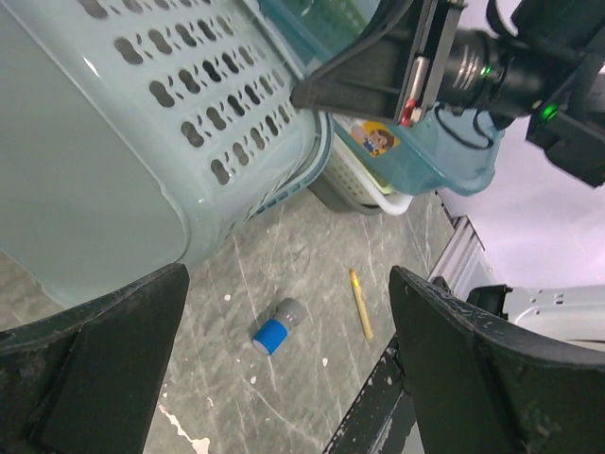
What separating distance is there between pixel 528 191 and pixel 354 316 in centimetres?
43.7

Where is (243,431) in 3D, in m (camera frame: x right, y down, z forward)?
(-0.061, 0.212, 0.385)

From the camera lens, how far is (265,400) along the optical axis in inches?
16.08

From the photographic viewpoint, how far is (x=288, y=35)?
0.355m

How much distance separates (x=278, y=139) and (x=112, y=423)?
18.5 centimetres

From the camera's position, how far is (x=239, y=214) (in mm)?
203

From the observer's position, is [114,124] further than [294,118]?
No

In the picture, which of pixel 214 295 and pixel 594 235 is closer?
pixel 214 295

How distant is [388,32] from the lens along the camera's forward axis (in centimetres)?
25.8

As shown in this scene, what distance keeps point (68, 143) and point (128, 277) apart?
0.262 feet

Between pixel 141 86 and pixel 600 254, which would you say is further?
pixel 600 254

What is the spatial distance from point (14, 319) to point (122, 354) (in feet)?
0.890

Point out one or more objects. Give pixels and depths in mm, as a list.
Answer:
- small blue-capped bottle (277, 327): 409 mm
- basket wall (123, 133): 155 mm
- yellow crayon (359, 302): 527 mm

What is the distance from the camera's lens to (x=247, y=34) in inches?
9.72

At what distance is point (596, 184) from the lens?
0.967 feet

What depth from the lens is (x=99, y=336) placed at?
0.262 feet

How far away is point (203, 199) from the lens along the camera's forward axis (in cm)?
17.0

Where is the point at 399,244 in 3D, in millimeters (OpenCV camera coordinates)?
(165, 25, 624)
